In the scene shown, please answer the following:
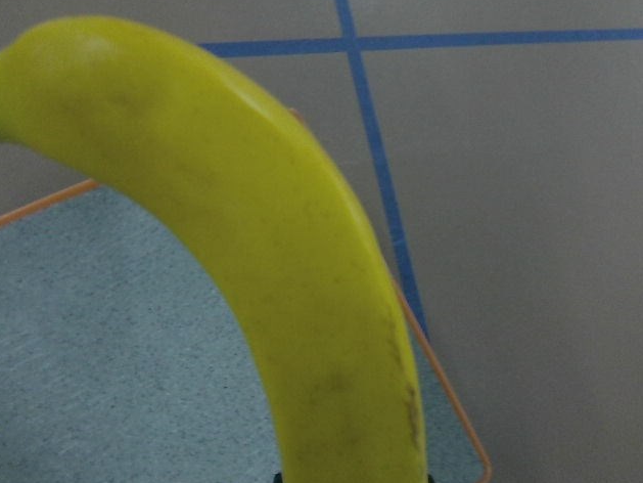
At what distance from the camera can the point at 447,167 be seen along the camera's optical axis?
12.80 inches

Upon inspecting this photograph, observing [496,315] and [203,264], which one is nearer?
[203,264]

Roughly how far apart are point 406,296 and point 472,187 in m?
0.09

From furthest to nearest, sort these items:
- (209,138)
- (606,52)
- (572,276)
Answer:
(606,52), (572,276), (209,138)

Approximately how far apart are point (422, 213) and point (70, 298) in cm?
21.2

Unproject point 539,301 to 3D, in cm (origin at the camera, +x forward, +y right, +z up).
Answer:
(33.1, 15.2, -4.2)

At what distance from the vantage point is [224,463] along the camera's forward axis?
213 mm

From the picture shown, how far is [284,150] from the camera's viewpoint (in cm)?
10.9

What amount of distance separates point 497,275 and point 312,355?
24.4 cm

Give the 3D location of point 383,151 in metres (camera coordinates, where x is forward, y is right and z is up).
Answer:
(0.313, 0.041, 0.059)

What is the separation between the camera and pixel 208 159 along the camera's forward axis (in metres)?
0.11

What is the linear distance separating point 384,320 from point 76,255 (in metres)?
0.15

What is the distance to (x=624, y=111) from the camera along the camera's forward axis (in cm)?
37.7

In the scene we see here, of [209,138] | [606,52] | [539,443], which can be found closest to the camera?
[209,138]

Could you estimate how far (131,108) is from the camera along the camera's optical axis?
0.354ft

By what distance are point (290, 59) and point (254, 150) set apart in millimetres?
219

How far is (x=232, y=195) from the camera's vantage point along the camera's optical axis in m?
0.11

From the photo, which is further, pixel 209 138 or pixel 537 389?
pixel 537 389

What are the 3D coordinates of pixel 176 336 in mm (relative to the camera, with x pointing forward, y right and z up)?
(212, -65, -42)

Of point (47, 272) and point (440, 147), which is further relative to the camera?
point (440, 147)

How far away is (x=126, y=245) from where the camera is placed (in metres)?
0.21

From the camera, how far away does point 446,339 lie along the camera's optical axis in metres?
0.31

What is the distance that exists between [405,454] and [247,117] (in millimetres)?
89
